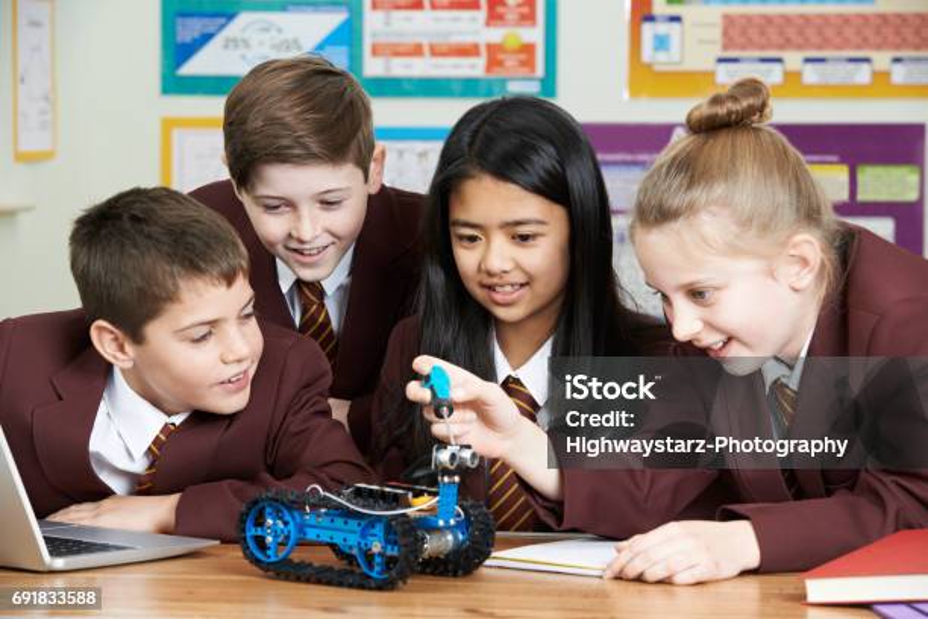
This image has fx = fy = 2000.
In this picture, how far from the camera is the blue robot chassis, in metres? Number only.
1.78
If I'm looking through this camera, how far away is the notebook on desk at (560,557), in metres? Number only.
1.91
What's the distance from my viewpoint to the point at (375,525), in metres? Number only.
1.77
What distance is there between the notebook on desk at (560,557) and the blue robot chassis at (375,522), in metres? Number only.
0.22
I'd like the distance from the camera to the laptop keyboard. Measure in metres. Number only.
1.93
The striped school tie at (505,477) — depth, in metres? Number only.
2.19
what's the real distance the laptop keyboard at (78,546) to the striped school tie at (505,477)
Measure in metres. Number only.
0.50
